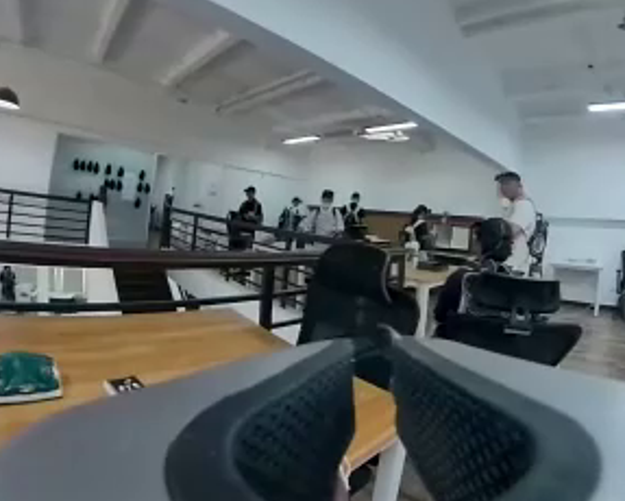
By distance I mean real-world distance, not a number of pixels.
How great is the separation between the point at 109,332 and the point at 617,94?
5.929 m

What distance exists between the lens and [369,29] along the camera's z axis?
6.364 feet

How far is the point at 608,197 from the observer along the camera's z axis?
381.0cm

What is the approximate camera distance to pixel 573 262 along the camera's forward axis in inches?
164.40

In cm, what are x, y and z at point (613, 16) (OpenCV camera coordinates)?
(294.7, -223.5, 186.8)

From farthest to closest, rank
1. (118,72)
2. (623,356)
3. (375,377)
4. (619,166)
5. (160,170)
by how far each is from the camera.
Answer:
1. (160,170)
2. (118,72)
3. (619,166)
4. (623,356)
5. (375,377)

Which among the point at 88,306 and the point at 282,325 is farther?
the point at 282,325

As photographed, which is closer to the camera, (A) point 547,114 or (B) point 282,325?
(B) point 282,325

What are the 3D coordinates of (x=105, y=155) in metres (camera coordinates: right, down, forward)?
(-4.000, -1.635, 5.757)

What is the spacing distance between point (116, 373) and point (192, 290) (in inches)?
199.33

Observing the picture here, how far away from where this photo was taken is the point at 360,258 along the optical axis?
113.2cm

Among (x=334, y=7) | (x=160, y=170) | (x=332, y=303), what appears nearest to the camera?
(x=332, y=303)

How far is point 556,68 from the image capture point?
123.37 inches

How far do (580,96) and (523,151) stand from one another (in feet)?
4.553

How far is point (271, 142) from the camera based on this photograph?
6.560 m

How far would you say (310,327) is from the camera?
4.213 feet

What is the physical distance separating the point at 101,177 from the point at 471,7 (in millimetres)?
6667

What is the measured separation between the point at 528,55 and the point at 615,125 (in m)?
2.251

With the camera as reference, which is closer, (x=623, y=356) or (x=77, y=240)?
(x=623, y=356)

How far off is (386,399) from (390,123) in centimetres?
540.6

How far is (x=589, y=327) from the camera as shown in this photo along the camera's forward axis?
11.181ft

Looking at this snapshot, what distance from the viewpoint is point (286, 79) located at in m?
5.127

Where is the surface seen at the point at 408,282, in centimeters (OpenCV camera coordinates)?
(79.2, 28.1, 269.8)
